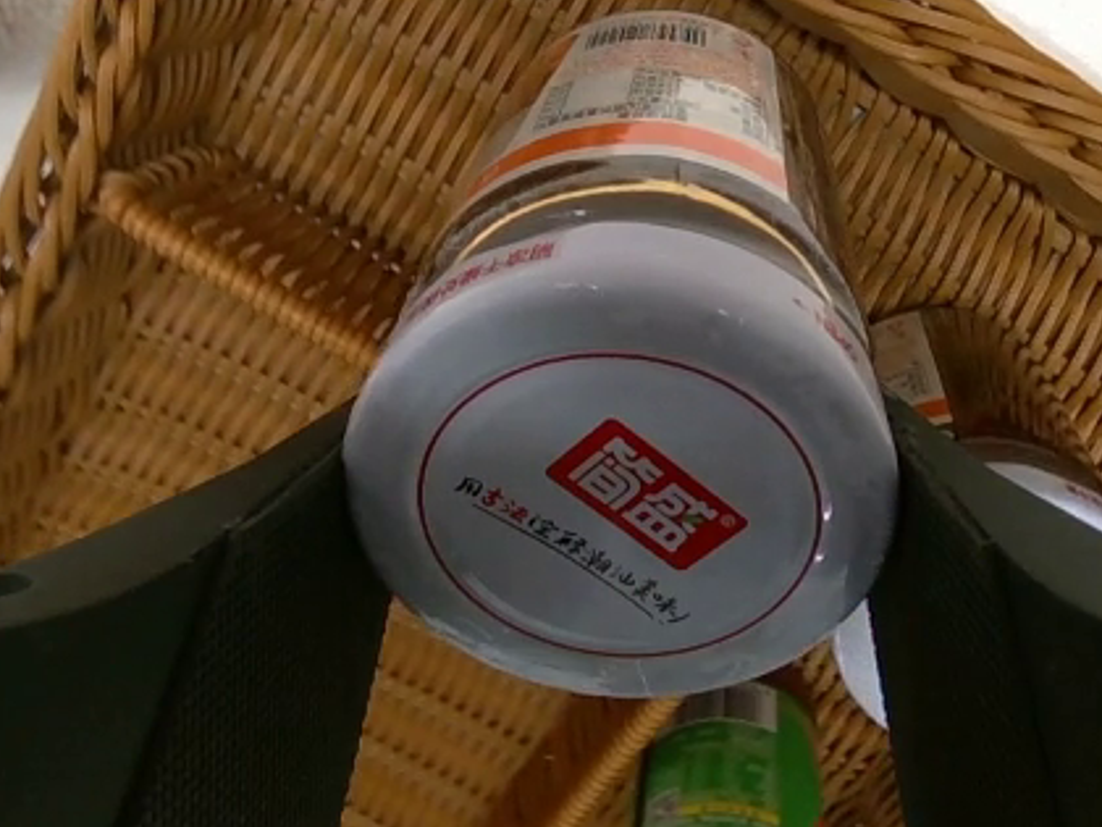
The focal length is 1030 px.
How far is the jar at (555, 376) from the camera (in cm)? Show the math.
True span ≈ 5.9 cm
Edges: (349, 425), (857, 306)
Apparent span = √((857 − 349)² + (425 − 306)²) = 522 px
Depth = focal length × true span ÷ apparent span = 1030 × 5.9 ÷ 522 = 11.6 cm
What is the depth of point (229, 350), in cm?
29.0
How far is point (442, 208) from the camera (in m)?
0.270
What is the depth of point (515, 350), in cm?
10.5
